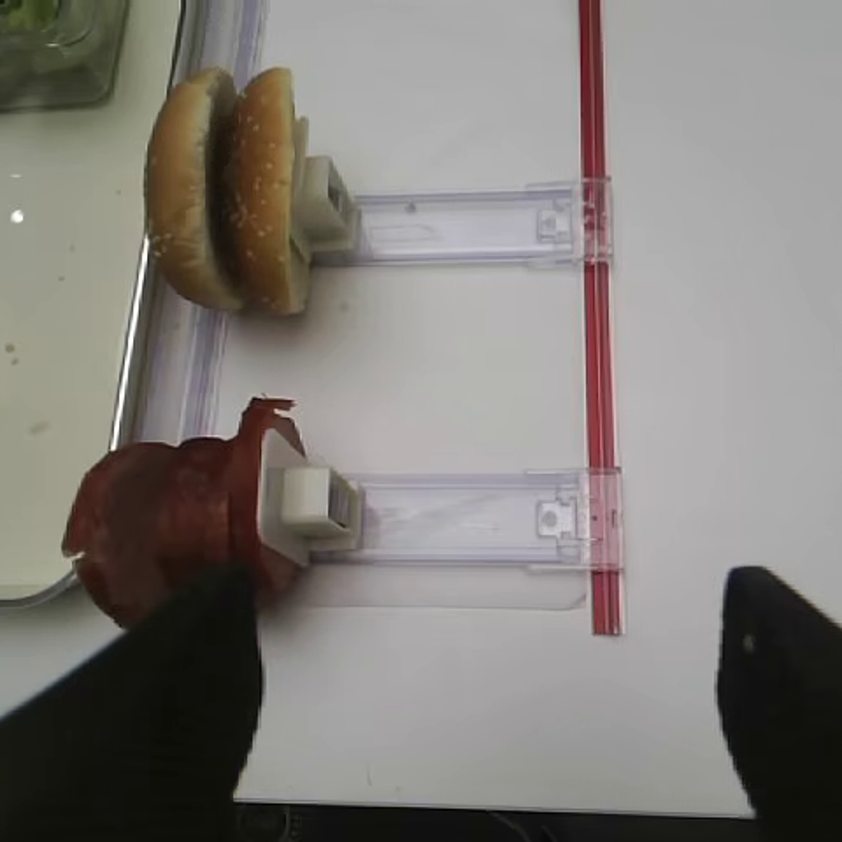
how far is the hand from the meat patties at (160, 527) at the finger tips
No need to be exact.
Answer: Roughly 19 cm.
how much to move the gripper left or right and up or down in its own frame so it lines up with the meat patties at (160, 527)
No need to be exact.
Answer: 11 cm left, then 7 cm down.
